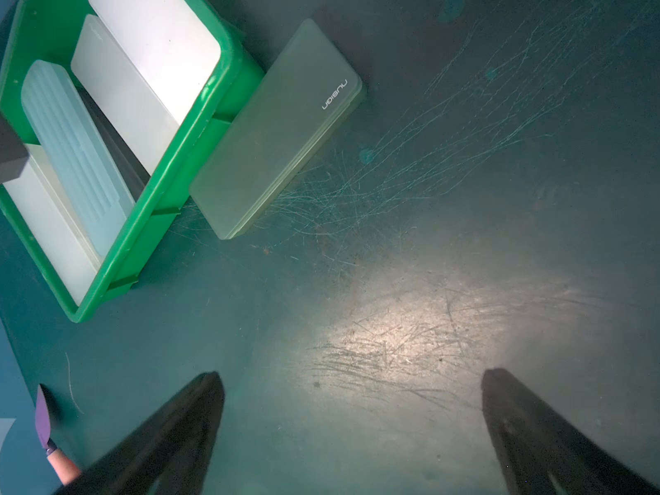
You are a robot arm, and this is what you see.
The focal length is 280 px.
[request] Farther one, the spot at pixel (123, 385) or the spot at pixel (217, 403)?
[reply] spot at pixel (123, 385)
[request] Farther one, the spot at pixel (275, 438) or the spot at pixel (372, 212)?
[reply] spot at pixel (275, 438)
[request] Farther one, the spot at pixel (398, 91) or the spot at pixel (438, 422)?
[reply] spot at pixel (438, 422)
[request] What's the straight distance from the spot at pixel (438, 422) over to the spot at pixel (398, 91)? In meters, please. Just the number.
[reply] 0.28
